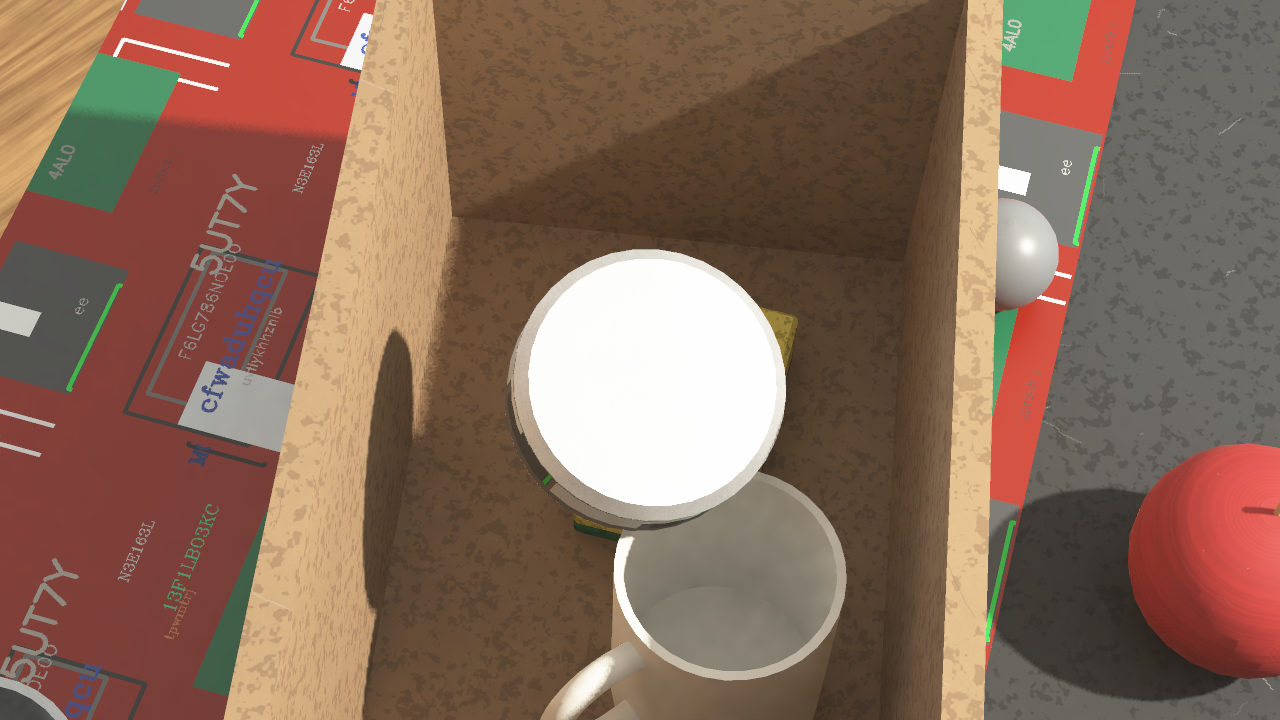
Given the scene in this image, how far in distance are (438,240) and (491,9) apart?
0.366 feet

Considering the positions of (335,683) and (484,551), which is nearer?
(335,683)

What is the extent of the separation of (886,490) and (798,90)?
15.1 centimetres

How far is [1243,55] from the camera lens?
0.913m

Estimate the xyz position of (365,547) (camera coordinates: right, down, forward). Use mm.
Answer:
(-90, 62, 720)

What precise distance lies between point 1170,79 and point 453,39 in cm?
31.9

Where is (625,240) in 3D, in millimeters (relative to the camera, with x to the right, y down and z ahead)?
(-6, -47, 855)

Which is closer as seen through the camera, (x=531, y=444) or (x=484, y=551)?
(x=531, y=444)

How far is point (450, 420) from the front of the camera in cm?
81.3

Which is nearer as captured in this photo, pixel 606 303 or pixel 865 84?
pixel 606 303

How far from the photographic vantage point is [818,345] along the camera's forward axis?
0.833m

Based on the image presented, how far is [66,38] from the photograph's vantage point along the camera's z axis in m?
2.035

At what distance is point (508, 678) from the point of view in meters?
0.763

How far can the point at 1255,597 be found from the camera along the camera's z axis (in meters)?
0.717

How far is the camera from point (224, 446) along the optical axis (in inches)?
31.85

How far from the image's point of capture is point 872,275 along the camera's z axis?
85.0 centimetres

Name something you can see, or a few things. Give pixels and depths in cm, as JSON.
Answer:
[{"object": "can", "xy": [644, 390], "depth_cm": 66.7}]

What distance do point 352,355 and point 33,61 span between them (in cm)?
147.2
